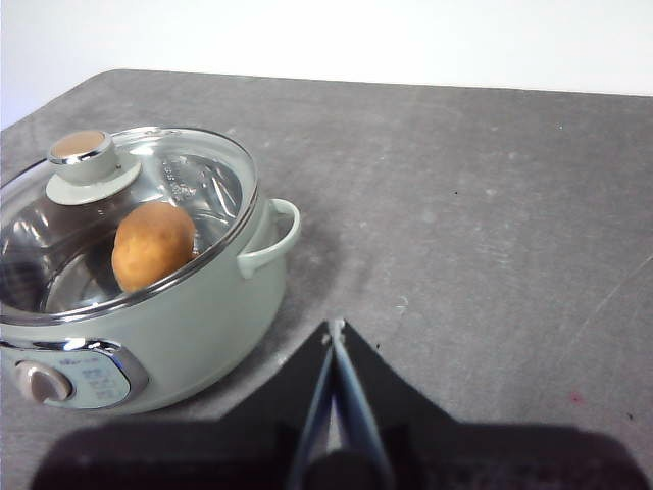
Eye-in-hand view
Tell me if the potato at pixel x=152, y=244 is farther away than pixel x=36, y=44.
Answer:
no
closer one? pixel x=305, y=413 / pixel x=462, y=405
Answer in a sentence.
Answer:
Pixel x=305, y=413 is closer to the camera.
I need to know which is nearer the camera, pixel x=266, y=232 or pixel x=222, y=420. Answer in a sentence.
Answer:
Pretty sure it's pixel x=222, y=420.
